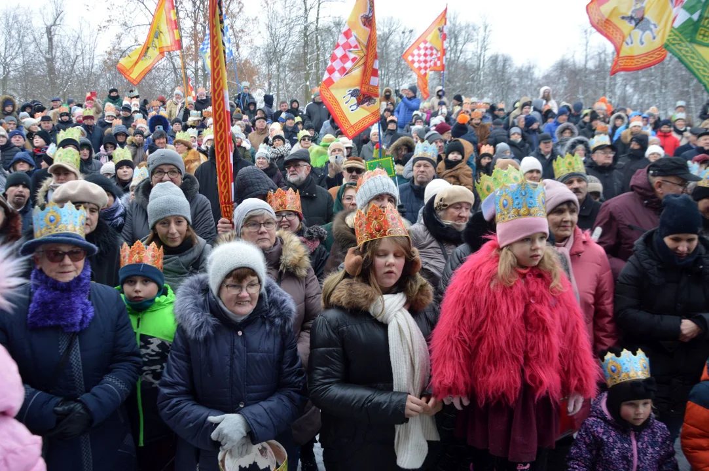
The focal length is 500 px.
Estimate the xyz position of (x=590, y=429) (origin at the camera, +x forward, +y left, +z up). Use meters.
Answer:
(3.19, -1.50, -1.24)

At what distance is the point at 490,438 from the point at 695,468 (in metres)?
1.52

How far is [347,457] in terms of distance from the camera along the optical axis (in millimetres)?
2738

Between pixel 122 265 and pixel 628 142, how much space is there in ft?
36.3

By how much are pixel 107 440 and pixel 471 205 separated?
3.20m

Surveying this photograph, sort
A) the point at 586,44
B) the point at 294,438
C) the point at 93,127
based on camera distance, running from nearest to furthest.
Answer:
the point at 294,438
the point at 93,127
the point at 586,44

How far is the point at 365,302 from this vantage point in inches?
106

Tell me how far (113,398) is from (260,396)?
0.78 meters

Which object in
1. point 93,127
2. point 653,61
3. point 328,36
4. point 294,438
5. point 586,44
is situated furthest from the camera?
point 586,44

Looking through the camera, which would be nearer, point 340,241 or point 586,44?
point 340,241

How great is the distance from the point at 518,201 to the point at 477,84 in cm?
5587

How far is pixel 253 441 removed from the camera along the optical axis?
2.56 meters

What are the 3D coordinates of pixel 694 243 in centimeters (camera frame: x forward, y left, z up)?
(340, -231, -5)

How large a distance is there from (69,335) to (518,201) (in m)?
2.53

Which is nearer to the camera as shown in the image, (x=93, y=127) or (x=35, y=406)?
(x=35, y=406)

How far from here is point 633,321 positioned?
3.43 metres

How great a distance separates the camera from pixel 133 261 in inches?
128

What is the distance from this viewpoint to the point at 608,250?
469 cm

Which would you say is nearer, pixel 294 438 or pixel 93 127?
pixel 294 438

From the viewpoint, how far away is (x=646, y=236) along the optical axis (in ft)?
11.8

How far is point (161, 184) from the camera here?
4.46m

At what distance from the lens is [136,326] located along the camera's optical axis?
317 centimetres

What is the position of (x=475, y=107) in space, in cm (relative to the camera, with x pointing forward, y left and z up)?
(1658, -401, 424)
